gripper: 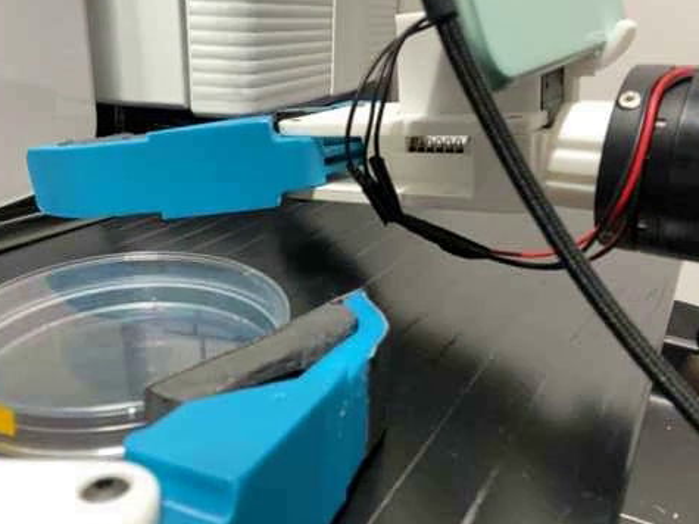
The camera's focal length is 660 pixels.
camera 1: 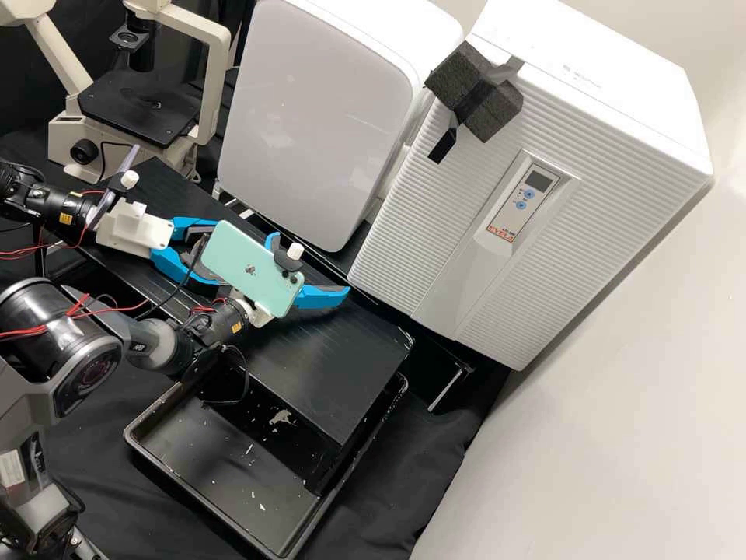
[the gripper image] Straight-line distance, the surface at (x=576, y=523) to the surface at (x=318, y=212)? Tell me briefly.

About 23.4cm, straight-line.

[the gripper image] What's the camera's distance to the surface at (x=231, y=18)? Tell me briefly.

Its depth is about 34.9cm.

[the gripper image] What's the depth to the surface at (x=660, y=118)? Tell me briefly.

Depth: 17.7cm.

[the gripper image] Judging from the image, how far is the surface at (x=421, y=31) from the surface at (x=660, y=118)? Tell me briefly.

It comes to 7.3cm.

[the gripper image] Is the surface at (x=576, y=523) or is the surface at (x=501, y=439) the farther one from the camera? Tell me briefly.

My answer is the surface at (x=501, y=439).

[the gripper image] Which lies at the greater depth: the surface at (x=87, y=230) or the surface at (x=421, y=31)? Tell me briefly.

My answer is the surface at (x=87, y=230).

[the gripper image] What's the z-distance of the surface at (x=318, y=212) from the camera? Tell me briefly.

The surface at (x=318, y=212) sits about 35.9cm away.

